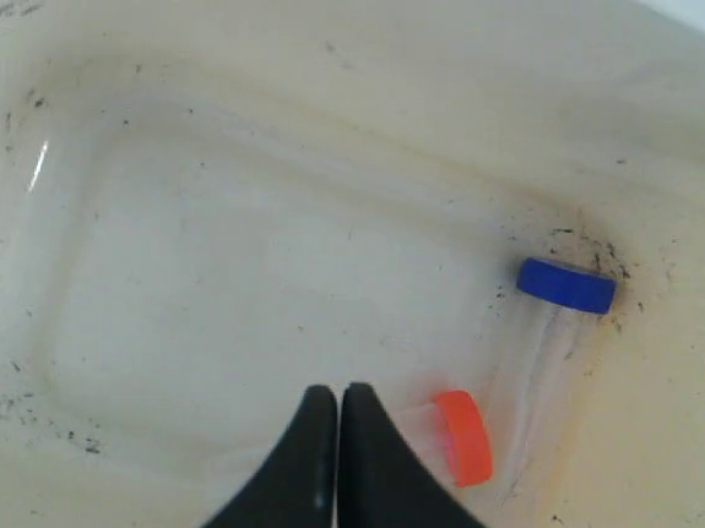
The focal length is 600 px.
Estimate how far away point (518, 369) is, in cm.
25.0
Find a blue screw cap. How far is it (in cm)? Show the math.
Position in the image: (565, 286)
Opposite edges: (519, 272), (612, 299)
Span in the image = sqrt((612 - 519)^2 + (299 - 272)^2) = 97 px
True span ≈ 3.7 cm
Distance = focal length * true span / span in the image = 600 * 3.7 / 97 = 22.9 cm
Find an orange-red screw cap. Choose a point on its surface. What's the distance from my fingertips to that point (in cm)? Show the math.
Where the fingertips would meet: pixel (342, 427), depth ≈ 12.0 cm
Orange-red screw cap: pixel (457, 437), depth ≈ 24.3 cm
Forward = object depth - fingertip depth = 24.3 - 12.0 = 12.3 cm
Right of the fingertips ≈ 4.6 cm
Down from the fingertips ≈ 3.7 cm
Total distance = sqrt(forward^2 + right^2 + down^2) = sqrt(12.3^2 + 4.6^2 + 3.7^2) = 13.6 cm
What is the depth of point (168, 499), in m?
0.234
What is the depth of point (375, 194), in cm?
23.8
